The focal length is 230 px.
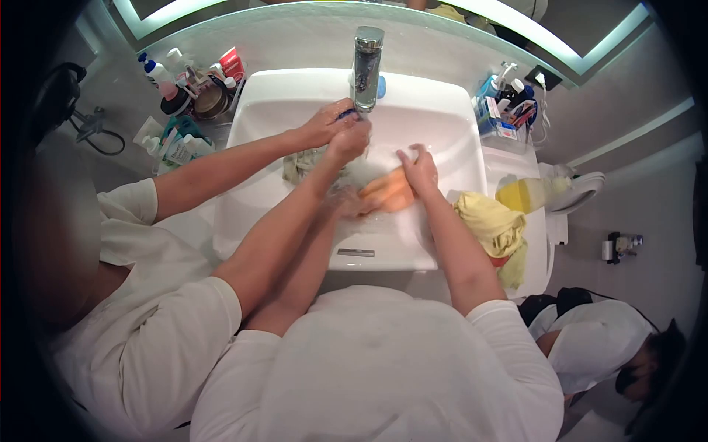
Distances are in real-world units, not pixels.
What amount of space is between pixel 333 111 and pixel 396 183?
0.227m

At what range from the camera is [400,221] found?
53.0 centimetres

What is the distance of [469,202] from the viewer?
421 mm

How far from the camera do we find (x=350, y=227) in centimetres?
51.6

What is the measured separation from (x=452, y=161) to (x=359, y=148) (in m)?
0.269

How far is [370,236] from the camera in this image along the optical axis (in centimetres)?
50.2

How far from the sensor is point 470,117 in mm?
480

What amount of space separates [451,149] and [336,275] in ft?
1.417

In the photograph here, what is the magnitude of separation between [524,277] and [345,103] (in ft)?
3.901

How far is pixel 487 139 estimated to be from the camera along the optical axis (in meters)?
0.545

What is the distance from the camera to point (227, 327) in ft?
0.623

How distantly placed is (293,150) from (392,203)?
0.258 meters

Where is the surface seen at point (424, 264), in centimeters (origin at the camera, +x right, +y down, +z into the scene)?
(11.3, 10.1, 41.6)

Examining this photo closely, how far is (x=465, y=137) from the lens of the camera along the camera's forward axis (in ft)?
1.636

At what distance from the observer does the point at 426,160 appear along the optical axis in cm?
48.8

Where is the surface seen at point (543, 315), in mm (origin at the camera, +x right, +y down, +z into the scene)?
(604, 351, 530)

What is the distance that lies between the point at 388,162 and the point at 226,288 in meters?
0.466

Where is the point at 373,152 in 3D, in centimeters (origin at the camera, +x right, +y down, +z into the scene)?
(2.0, -15.4, 57.2)
